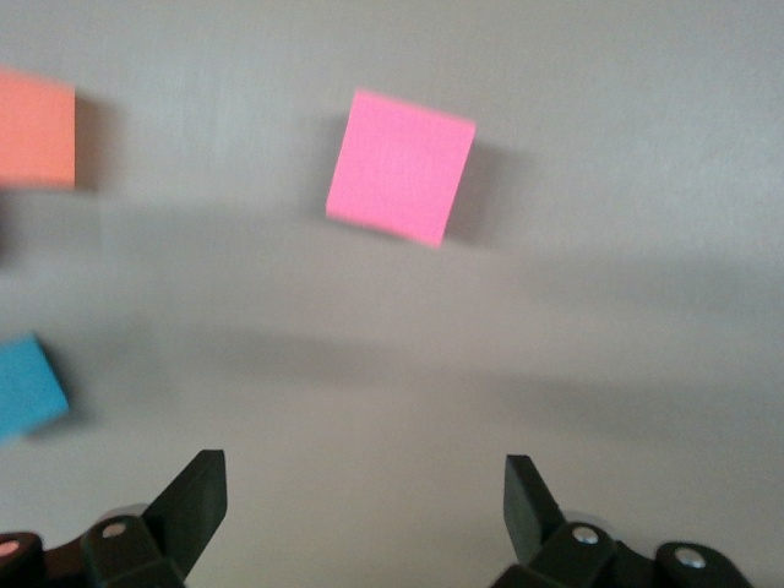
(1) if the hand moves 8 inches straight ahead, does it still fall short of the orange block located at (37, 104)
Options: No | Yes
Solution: No
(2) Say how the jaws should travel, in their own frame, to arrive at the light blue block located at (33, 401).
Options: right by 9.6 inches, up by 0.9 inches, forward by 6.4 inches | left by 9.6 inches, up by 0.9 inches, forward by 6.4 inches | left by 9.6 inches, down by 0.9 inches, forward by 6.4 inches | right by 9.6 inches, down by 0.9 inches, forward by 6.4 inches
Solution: left by 9.6 inches, down by 0.9 inches, forward by 6.4 inches
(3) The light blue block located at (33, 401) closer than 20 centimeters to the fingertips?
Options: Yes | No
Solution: No
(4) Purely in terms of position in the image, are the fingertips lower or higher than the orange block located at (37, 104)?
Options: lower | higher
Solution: lower
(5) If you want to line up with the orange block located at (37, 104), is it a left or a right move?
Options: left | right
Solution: left
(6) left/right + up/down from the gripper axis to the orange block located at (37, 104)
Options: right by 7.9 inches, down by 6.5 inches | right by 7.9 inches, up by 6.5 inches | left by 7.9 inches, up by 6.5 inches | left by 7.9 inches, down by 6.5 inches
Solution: left by 7.9 inches, up by 6.5 inches
